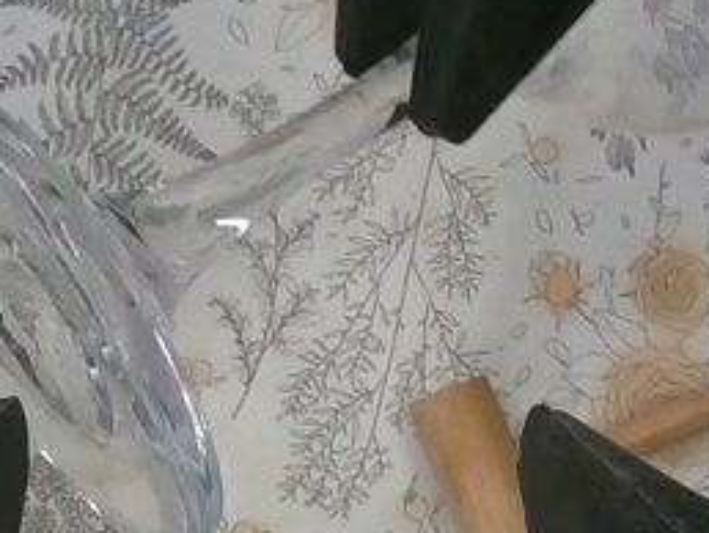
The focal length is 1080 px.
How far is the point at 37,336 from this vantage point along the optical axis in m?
0.117

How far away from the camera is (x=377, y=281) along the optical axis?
37.9 centimetres

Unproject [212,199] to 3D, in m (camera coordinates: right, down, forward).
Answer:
(-0.018, -0.008, 0.137)

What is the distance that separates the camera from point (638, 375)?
367mm

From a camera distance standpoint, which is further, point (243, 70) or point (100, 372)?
point (243, 70)

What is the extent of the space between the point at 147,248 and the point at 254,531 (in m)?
0.255

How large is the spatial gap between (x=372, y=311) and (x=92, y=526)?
122 mm

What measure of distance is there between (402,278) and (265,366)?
57 mm

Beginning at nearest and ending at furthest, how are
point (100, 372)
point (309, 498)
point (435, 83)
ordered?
point (100, 372) → point (435, 83) → point (309, 498)

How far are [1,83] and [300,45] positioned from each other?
0.115 meters

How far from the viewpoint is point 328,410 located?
1.210 feet

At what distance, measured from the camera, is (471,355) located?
1.218 ft

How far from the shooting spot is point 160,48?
0.403 m

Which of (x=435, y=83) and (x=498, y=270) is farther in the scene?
(x=498, y=270)

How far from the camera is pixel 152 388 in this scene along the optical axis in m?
0.107

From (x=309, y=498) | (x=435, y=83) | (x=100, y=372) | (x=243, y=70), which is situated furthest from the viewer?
(x=243, y=70)

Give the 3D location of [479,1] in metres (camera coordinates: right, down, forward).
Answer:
(0.015, -0.033, 0.136)

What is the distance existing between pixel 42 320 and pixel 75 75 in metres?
0.306

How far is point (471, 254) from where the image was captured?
379mm

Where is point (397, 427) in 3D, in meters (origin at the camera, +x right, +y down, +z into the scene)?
(0.014, 0.055, 0.367)

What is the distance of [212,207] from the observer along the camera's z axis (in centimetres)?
13.7

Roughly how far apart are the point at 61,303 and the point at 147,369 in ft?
0.042

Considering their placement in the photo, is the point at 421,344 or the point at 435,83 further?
the point at 421,344
